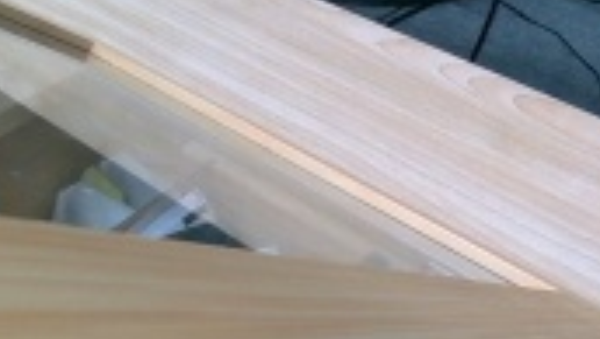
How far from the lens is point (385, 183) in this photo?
359 millimetres

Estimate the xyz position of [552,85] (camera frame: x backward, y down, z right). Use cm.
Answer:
(-150.1, -16.9, 51.3)

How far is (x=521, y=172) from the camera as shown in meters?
0.36

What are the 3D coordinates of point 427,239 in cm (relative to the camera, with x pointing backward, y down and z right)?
(-23.2, 2.2, 4.0)

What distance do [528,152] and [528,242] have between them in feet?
0.21

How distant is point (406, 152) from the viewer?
37.5 centimetres

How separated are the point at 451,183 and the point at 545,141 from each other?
6.0cm

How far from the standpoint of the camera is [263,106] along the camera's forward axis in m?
0.41

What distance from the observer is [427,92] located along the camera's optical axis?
411mm

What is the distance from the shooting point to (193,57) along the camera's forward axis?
1.462 ft

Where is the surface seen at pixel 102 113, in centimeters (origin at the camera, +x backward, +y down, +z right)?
(-29.2, -2.0, -7.1)

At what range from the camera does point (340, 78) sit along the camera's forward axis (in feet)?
1.39

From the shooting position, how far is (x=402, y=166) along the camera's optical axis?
1.203ft

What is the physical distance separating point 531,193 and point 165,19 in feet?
0.82

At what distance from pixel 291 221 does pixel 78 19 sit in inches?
11.40

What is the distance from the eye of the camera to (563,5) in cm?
171.9
